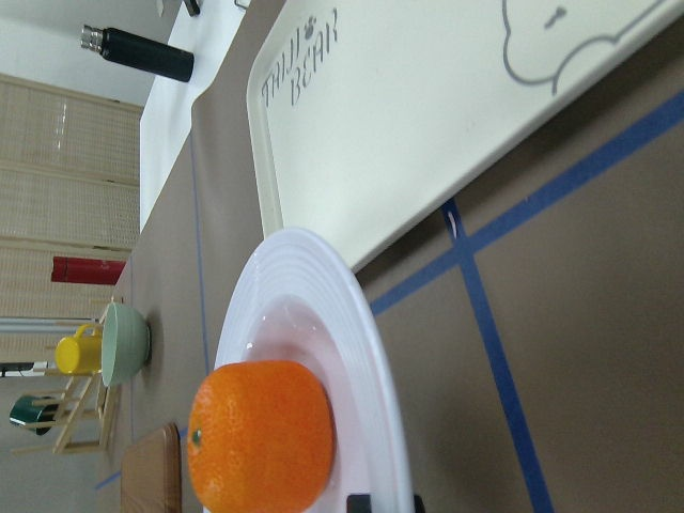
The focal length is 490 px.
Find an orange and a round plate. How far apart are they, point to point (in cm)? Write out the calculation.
Orange: at (260, 428), depth: about 18.7 cm
Round plate: at (297, 309), depth: about 21.3 cm
Offset across the image: about 4.4 cm
Depth offset = 21.3 - 18.7 = 2.6 cm
Total distance = sqrt(offset across the image^2 + depth offset^2) = sqrt(4.4^2 + 2.6^2) = 5.1 cm
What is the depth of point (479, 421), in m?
0.250
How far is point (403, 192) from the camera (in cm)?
31.0
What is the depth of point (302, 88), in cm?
44.0
